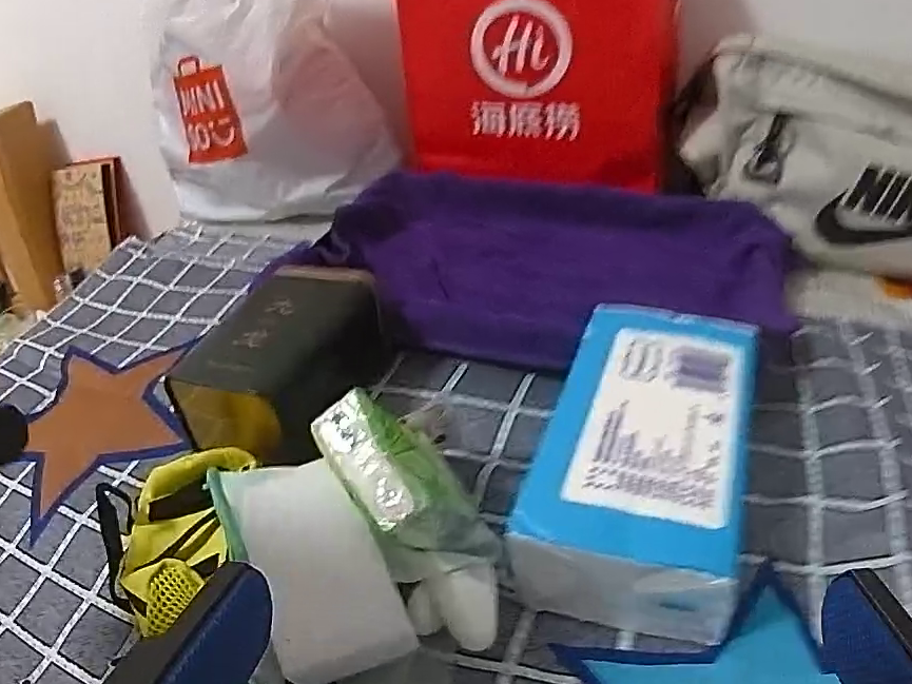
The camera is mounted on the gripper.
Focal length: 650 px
- Which side edge of the image is the blue tissue pack close to, right or left?
- Right
- In photo terms, if a rope tied to the blue tissue pack is pulled leftwards, does the blue tissue pack move toward the centre or away from the centre?
- Toward the centre
- If each had a box made to fit it snugly and you swapped their boxes, which would rattle around loosely, the grey Nike bag near (900, 172) or the blue tissue pack?
- The blue tissue pack
